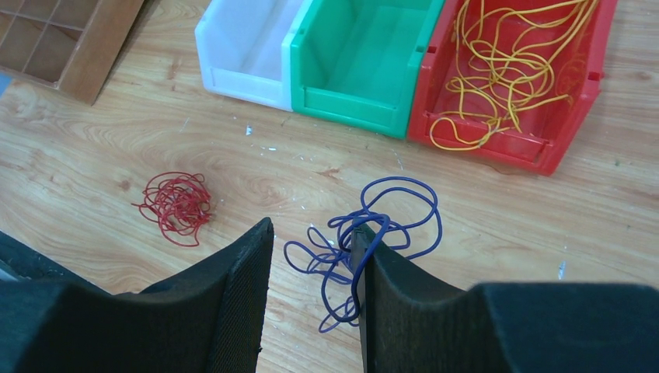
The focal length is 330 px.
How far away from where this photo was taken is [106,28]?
0.463 metres

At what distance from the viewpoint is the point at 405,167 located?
32.6 cm

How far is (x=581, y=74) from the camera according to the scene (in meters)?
0.239

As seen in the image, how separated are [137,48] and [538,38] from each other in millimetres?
523

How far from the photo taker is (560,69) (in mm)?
287

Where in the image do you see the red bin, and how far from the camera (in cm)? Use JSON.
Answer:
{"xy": [504, 148], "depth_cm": 27.0}

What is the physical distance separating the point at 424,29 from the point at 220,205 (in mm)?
266

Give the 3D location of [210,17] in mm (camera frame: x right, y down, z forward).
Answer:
(-124, -179, 355)

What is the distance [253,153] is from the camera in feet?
1.238

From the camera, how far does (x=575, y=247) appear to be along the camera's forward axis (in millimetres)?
266

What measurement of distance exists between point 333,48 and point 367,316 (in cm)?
32.6

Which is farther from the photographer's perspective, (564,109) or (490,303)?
(564,109)

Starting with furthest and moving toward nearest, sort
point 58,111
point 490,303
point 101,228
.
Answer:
point 58,111, point 101,228, point 490,303

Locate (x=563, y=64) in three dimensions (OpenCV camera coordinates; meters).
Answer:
(0.204, -0.104, 0.285)

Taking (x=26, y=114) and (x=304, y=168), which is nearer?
(x=304, y=168)

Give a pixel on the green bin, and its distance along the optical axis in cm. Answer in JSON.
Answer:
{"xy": [350, 113], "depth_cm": 31.9}

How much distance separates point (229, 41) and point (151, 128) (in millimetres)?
155

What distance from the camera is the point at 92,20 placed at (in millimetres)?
446

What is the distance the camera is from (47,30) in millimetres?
476
